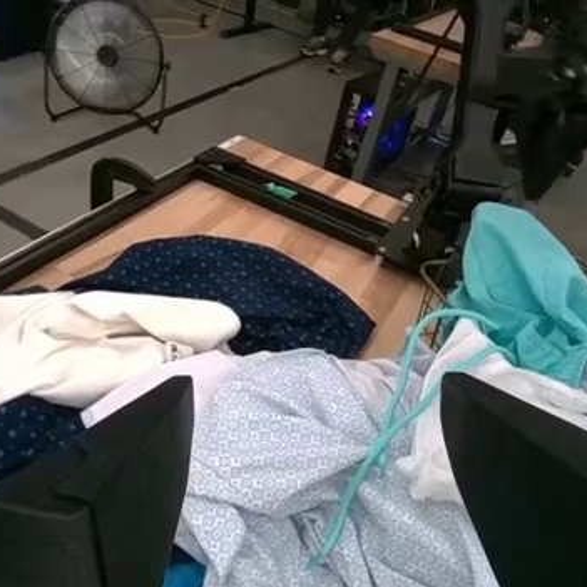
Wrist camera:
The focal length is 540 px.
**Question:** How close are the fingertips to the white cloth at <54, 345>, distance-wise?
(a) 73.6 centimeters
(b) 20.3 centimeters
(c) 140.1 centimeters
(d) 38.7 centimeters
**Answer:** (d)

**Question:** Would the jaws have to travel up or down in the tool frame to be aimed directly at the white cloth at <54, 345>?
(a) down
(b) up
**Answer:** (a)

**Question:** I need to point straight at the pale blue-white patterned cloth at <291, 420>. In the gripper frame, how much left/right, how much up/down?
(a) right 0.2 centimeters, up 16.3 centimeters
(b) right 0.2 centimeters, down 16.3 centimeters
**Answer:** (b)

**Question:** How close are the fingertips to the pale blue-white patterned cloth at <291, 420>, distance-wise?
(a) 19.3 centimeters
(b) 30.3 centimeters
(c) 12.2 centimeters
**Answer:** (b)

